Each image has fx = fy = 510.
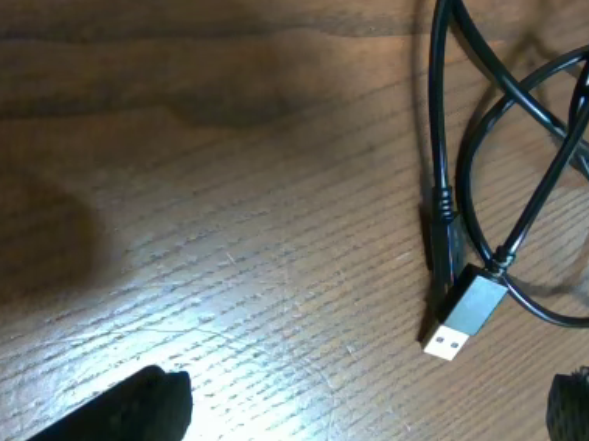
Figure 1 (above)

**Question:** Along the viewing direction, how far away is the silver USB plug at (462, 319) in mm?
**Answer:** 160

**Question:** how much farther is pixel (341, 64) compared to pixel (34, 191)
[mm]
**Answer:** 23

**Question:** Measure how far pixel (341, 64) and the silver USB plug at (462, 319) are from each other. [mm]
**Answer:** 89

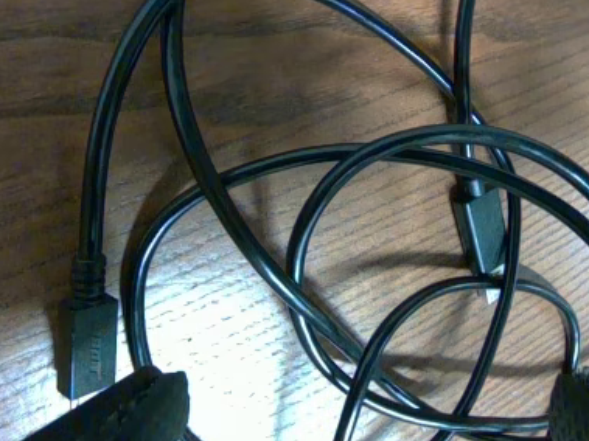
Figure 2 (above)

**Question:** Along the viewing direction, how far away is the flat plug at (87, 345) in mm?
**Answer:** 117

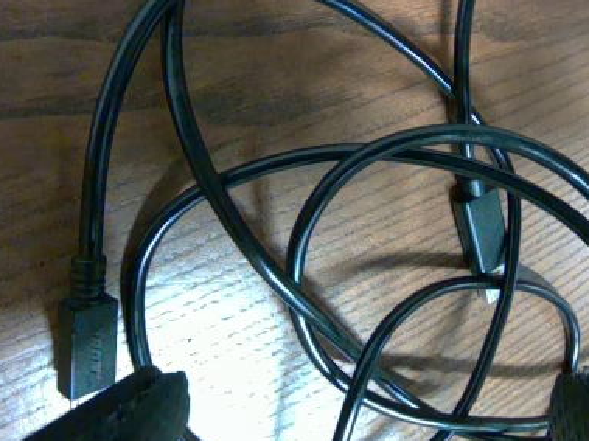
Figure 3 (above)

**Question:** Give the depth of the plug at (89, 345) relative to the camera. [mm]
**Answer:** 118

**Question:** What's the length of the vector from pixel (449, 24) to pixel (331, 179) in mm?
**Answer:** 65

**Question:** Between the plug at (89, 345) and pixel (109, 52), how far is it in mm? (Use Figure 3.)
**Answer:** 64

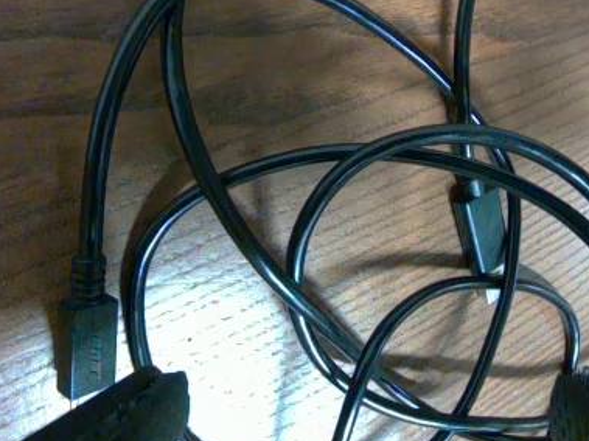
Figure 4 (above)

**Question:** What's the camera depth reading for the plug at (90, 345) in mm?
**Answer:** 118

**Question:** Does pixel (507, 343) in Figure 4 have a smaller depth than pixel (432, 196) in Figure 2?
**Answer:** nope

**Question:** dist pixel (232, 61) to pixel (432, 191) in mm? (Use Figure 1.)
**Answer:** 72

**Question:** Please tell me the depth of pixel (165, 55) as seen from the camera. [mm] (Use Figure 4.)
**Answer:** 118

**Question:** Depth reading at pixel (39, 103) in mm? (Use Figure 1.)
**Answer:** 115

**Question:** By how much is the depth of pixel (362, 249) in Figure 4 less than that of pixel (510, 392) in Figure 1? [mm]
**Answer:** 41

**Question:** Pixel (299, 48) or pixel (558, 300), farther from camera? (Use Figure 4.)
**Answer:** pixel (558, 300)

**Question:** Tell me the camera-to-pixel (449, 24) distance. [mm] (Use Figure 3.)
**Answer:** 148

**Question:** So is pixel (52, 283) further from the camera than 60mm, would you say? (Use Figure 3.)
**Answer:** yep

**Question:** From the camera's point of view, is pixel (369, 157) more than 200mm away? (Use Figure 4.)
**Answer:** nope

